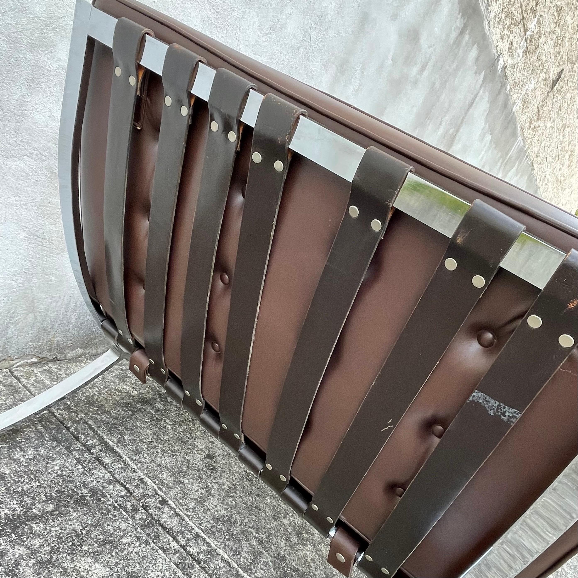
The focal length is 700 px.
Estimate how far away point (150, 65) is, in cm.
84.0
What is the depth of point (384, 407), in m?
0.772
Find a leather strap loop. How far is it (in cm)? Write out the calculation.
Location: (253, 253)
Edges: (225, 441), (277, 97)
Size in pixels = √((277 - 225)² + (441 - 97)²) = 348 px
Real size ≈ 41.0 cm
Depth = focal length · real size / size in pixels = 700 · 41.0 / 348 = 82.5 cm
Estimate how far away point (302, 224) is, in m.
0.795
